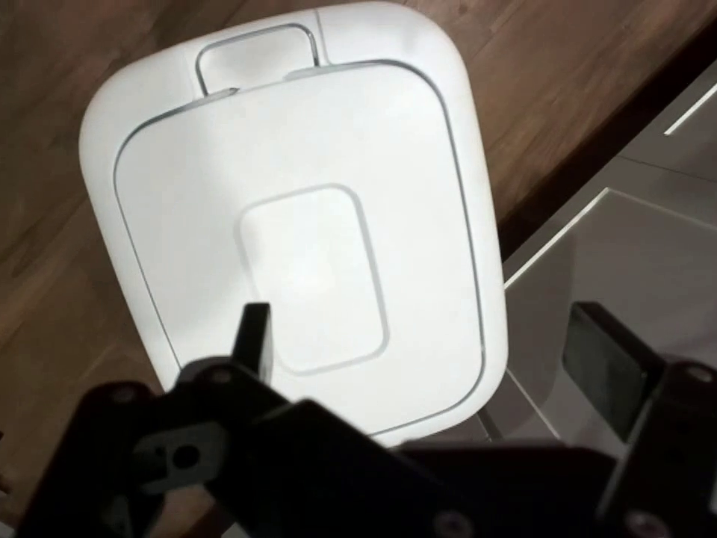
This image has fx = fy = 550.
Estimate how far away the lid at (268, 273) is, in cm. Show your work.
Real size ≈ 26.5 cm
Endpoints: (156, 308), (464, 214)
Size in pixels = sqrt((464 - 156)^2 + (308 - 214)^2) = 322 px
Distance = focal length * real size / size in pixels = 550 * 26.5 / 322 = 45.3 cm
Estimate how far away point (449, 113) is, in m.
0.419
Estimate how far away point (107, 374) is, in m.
1.115
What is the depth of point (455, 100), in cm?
41.9
